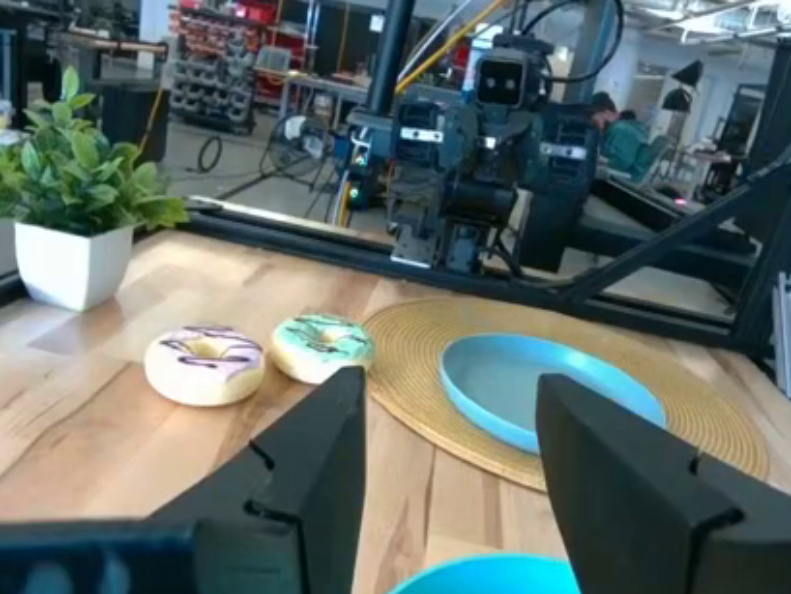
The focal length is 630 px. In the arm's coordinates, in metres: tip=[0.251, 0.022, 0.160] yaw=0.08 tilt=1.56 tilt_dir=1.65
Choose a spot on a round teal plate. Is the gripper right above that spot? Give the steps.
Round teal plate: pixel (507, 591)
Going straight down, the gripper lands: below the picture
Error right in the picture ≈ 0.069 m
Error up in the picture ≈ 0.122 m
Picture right, in the arm's axes = (cos(yaw), sin(yaw)) = (cos(0.08), sin(0.08)) = (0.997, 0.080)
Picture up, in the arm's axes = (-sin(yaw), cos(yaw)) = (-0.080, 0.997)
Move = error right * picture right + error up * picture up = 0.069 * (0.997, 0.080) + 0.122 * (-0.080, 0.997) = (0.059, 0.127) m
Goal = tip + move = (0.251, 0.022) + (0.059, 0.127) = (0.310, 0.149) m
Distance to move = sqrt(0.059^2 + 0.127^2) = 0.140 m
Lined up (within 0.02 m)? 0.140 >= 0.02, so no
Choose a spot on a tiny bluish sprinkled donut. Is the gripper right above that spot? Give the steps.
Tiny bluish sprinkled donut: pixel (202, 358)
Going straight down, the gripper lands: below the picture
Error right in the picture ≈ -0.114 m
Error up in the picture ≈ 0.266 m
Picture right, in the arm's axes = (cos(yaw), sin(yaw)) = (cos(0.08), sin(0.08)) = (0.997, 0.080)
Picture up, in the arm's axes = (-sin(yaw), cos(yaw)) = (-0.080, 0.997)
Move = error right * picture right + error up * picture up = -0.114 * (0.997, 0.080) + 0.266 * (-0.080, 0.997) = (-0.135, 0.256) m
Goal = tip + move = (0.251, 0.022) + (-0.135, 0.256) = (0.116, 0.278) m
Distance to move = sqrt((-0.135)^2 + 0.256^2) = 0.289 m
Lined up (within 0.02 m)? 0.289 >= 0.02, so no
